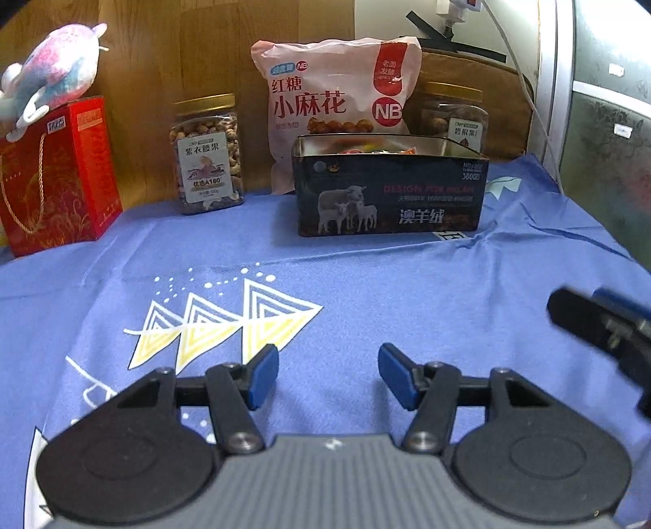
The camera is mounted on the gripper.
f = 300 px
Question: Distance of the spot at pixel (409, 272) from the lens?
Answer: approx. 245mm

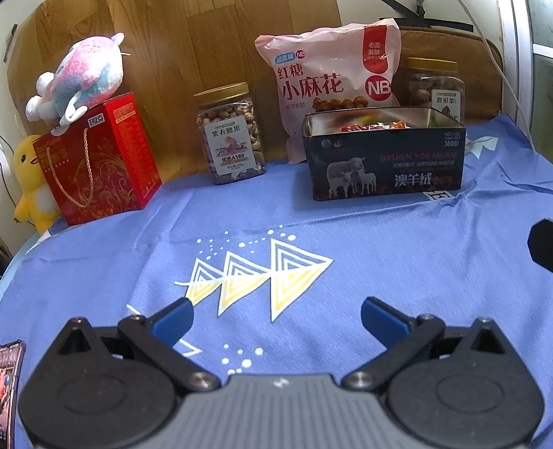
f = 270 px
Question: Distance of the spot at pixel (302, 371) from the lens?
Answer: approx. 155mm

